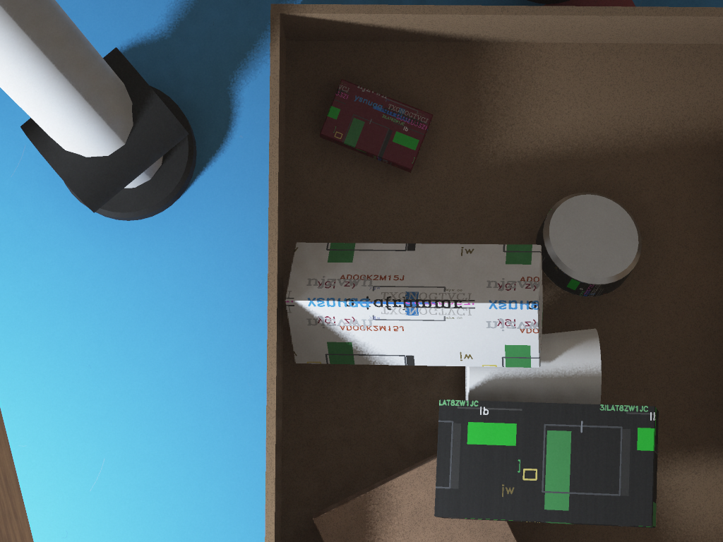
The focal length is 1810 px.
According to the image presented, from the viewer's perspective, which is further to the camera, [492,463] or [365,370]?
[365,370]

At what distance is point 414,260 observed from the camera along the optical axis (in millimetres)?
1468

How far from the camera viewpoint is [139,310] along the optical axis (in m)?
1.557

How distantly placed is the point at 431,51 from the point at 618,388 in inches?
13.08

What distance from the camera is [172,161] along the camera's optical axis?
1530mm

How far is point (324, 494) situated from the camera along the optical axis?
5.067 ft

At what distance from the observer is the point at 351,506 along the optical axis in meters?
1.479

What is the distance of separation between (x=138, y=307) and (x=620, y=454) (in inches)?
17.11

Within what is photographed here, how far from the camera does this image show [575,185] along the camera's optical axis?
156.1cm

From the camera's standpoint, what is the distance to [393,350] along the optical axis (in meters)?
1.475

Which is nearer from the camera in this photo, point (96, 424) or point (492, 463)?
point (492, 463)

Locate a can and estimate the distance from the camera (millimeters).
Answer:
(589, 244), 1507 millimeters

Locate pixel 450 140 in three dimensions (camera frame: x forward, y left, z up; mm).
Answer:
(1563, -77, 113)

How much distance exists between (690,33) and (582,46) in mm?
96

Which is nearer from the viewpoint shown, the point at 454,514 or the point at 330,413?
the point at 454,514

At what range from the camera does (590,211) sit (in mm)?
1520

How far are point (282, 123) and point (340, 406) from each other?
0.811 feet

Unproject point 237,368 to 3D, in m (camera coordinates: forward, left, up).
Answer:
(1.554, 0.106, -0.083)
